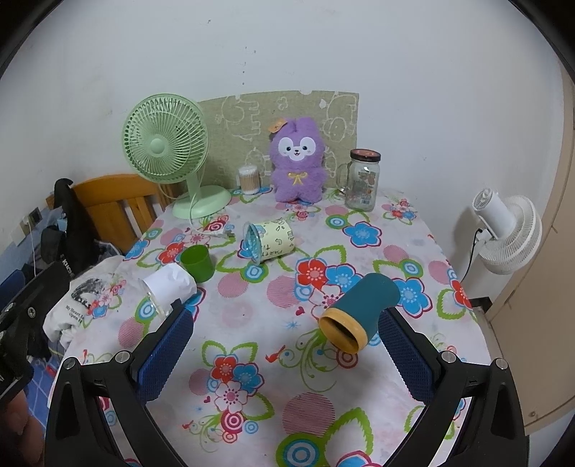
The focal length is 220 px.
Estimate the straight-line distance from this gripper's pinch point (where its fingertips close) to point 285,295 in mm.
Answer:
207

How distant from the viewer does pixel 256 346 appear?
0.267 meters

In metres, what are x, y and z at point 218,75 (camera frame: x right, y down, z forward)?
(-0.182, -0.458, 0.447)

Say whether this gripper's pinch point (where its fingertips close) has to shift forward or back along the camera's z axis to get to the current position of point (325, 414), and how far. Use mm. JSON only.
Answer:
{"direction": "forward", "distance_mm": 61}

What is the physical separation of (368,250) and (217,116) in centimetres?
52.5

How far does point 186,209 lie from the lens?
1.766 ft

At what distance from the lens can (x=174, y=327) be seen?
0.088 m

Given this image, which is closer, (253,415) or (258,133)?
(253,415)

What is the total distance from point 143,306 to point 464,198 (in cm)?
97.3

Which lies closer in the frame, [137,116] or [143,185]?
[137,116]

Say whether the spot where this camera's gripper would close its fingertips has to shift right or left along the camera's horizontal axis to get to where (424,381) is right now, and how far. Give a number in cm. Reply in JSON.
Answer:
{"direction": "right", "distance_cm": 5.0}

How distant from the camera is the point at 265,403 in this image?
0.673 ft

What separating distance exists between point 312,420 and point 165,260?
1.296 feet

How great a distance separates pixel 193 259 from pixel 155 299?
0.372ft

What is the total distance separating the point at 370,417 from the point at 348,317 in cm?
12.8

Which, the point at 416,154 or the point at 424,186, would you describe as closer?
the point at 416,154

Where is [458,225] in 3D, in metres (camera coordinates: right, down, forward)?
(0.665, -0.079, 0.658)

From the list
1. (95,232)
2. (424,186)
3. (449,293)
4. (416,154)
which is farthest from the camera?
(95,232)

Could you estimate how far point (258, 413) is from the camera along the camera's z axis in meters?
0.195

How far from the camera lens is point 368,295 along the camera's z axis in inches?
10.10

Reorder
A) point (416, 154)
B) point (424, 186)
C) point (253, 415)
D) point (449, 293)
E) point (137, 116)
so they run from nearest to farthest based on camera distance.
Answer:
point (253, 415) < point (449, 293) < point (137, 116) < point (416, 154) < point (424, 186)

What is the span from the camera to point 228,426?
0.593 ft

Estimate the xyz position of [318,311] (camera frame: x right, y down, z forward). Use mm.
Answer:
(47, 94, 306)

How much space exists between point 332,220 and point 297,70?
1.319ft

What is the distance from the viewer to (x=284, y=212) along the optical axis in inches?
20.83

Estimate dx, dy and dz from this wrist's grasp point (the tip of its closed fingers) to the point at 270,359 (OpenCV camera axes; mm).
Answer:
(-21, 106, 122)

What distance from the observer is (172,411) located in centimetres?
18.7
